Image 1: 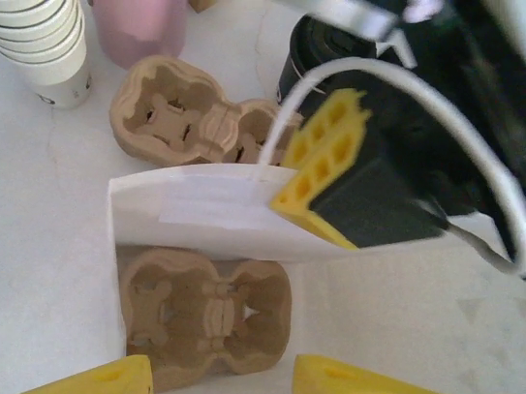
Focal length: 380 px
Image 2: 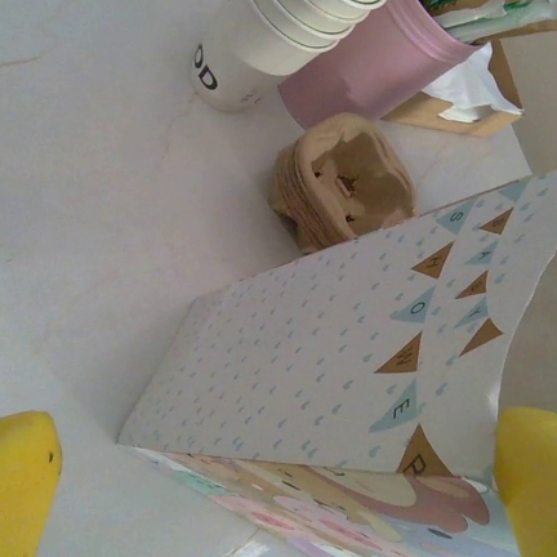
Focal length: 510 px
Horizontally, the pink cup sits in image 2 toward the right.
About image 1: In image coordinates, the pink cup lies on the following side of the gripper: left.
